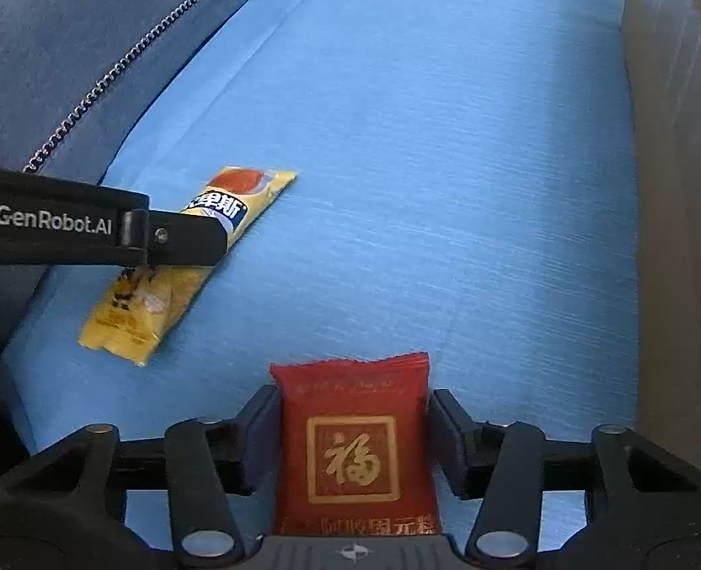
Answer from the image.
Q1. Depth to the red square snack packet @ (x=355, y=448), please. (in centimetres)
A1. Roughly 12 centimetres.

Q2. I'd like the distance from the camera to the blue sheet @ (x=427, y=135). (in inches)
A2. Roughly 10 inches.

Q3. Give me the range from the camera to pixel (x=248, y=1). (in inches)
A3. Roughly 15 inches.

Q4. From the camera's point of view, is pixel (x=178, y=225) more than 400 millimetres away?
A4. No.

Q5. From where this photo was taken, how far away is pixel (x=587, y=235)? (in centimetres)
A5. Roughly 20 centimetres.

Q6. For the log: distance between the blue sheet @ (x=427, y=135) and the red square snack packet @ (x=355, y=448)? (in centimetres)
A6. Roughly 18 centimetres.

